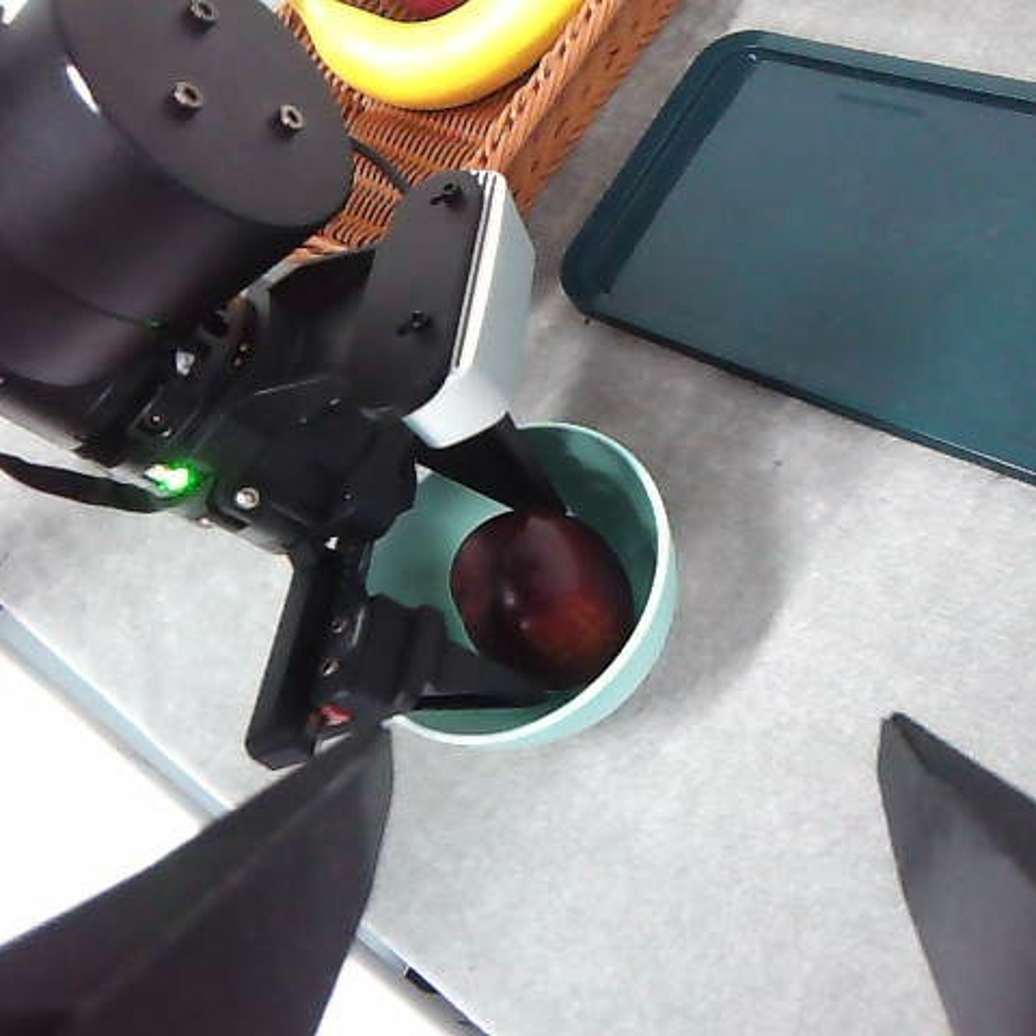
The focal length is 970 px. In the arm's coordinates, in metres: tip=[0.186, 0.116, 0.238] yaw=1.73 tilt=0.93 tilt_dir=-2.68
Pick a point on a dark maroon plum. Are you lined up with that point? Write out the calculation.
Dark maroon plum: pixel (542, 594)
Spot straight below the gripper: (885, 927)
Gap right in the picture ≈ -0.087 m
Gap up in the picture ≈ 0.094 m
Picture right, in the arm's axes = (cos(yaw), sin(yaw)) = (cos(1.73), sin(1.73)) = (-0.159, 0.987)
Picture up, in the arm's axes = (-sin(yaw), cos(yaw)) = (-0.987, -0.159)
Move = gap right · picture right + gap up · picture up = -0.087 · (-0.159, 0.987) + 0.094 · (-0.987, -0.159) = (-0.079, -0.101) m
Target = tip + move = (0.186, 0.116) + (-0.079, -0.101) = (0.107, 0.015) m
Distance to move = √((-0.079)² + (-0.101)²) = 0.128 m
Lined up (within 0.02 m)? 0.128 ≥ 0.02, so no
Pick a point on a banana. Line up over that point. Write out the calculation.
Banana: pixel (432, 44)
Spot straight below the gripper: (885, 927)
Gap right in the picture ≈ -0.160 m
Gap up in the picture ≈ 0.390 m
Picture right, in the arm's axes = (cos(yaw), sin(yaw)) = (cos(1.73), sin(1.73)) = (-0.159, 0.987)
Picture up, in the arm's axes = (-sin(yaw), cos(yaw)) = (-0.987, -0.159)
Move = gap right · picture right + gap up · picture up = -0.160 · (-0.159, 0.987) + 0.390 · (-0.987, -0.159) = (-0.359, -0.220) m
Target = tip + move = (0.186, 0.116) + (-0.359, -0.220) = (-0.173, -0.104) m
Distance to move = √((-0.359)² + (-0.220)²) = 0.421 m
Lined up before the move (within 0.02 m)? 0.421 ≥ 0.02, so no
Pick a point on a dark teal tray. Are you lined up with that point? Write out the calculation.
Dark teal tray: pixel (961, 260)
Spot straight below the gripper: (885, 927)
Gap right in the picture ≈ 0.058 m
Gap up in the picture ≈ 0.239 m
Picture right, in the arm's axes = (cos(yaw), sin(yaw)) = (cos(1.73), sin(1.73)) = (-0.159, 0.987)
Picture up, in the arm's axes = (-sin(yaw), cos(yaw)) = (-0.987, -0.159)
Move = gap right · picture right + gap up · picture up = 0.058 · (-0.159, 0.987) + 0.239 · (-0.987, -0.159) = (-0.245, 0.019) m
Target = tip + move = (0.186, 0.116) + (-0.245, 0.019) = (-0.059, 0.135) m
Distance to move = √((-0.245)² + 0.019²) = 0.246 m
Lined up (within 0.02 m)? 0.246 ≥ 0.02, so no
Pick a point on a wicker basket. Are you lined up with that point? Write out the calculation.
Wicker basket: pixel (575, 89)
Spot straight below the gripper: (885, 927)
Gap right in the picture ≈ -0.094 m
Gap up in the picture ≈ 0.355 m
Picture right, in the arm's axes = (cos(yaw), sin(yaw)) = (cos(1.73), sin(1.73)) = (-0.159, 0.987)
Picture up, in the arm's axes = (-sin(yaw), cos(yaw)) = (-0.987, -0.159)
Move = gap right · picture right + gap up · picture up = -0.094 · (-0.159, 0.987) + 0.355 · (-0.987, -0.159) = (-0.335, -0.149) m
Target = tip + move = (0.186, 0.116) + (-0.335, -0.149) = (-0.149, -0.033) m
Distance to move = √((-0.335)² + (-0.149)²) = 0.367 m
Lined up (within 0.02 m)? 0.367 ≥ 0.02, so no
